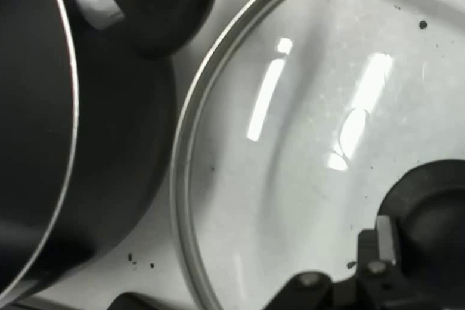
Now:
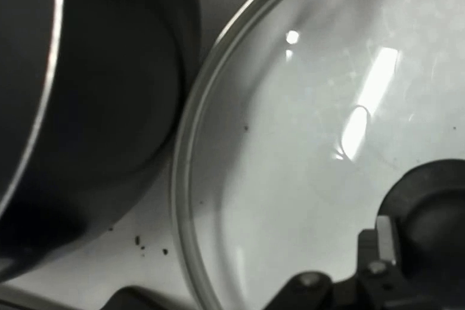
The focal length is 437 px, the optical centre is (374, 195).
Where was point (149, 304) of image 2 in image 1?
[145, 307]
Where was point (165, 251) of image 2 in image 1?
[152, 265]
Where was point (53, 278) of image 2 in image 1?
[64, 287]
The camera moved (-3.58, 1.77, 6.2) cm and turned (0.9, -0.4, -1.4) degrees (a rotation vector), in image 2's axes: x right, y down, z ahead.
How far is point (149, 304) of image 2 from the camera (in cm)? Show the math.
Match in image 1: (145, 307)
Lens distortion: small
With the camera's turn undone = (145, 307) rotated by (-0.9, 0.4, 1.4) degrees = (145, 308)
Shift in x = 145 − 149 = -4 px, too small to triangulate
Estimated depth ≈ 23.7 cm
